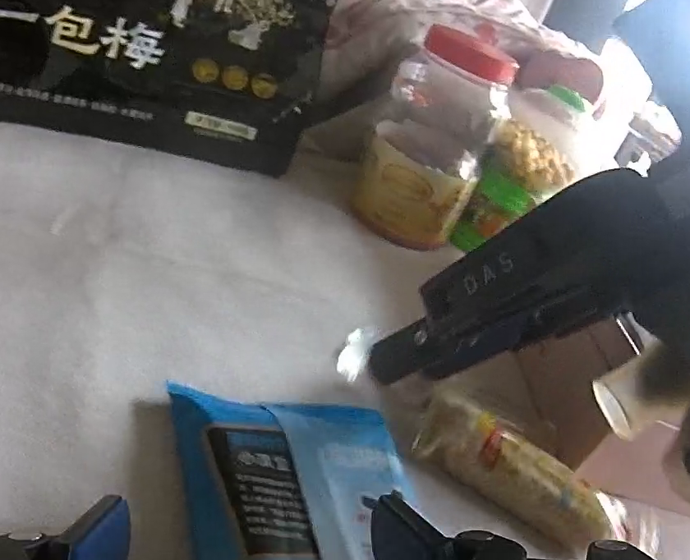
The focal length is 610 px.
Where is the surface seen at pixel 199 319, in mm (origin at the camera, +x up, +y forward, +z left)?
(-17, 260, 63)

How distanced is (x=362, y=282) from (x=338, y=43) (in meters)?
0.265

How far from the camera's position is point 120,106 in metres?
0.359

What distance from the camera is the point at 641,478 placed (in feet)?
0.941

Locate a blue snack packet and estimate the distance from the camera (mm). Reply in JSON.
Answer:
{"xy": [286, 497], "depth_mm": 179}

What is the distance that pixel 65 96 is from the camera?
0.342 m

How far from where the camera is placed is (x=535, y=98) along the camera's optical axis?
1.461 ft

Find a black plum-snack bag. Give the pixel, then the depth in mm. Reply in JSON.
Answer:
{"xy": [149, 23], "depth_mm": 355}

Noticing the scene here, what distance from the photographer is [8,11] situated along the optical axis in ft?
1.021

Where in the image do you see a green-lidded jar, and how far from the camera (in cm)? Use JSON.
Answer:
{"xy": [525, 169], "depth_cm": 44.3}

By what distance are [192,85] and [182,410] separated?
25.0 centimetres

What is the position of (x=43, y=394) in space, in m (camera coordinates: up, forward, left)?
(-0.038, 0.188, 0.102)

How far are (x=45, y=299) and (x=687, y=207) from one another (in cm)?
23.0

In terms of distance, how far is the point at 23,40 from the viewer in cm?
32.0

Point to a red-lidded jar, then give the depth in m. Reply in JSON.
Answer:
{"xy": [435, 144], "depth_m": 0.419}

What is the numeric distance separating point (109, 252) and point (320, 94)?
0.952 ft

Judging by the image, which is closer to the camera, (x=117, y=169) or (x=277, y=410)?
(x=277, y=410)

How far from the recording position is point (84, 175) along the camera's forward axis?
0.321 m

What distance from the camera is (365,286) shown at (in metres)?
0.354

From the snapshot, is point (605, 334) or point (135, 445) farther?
point (605, 334)

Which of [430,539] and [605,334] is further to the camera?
[605,334]
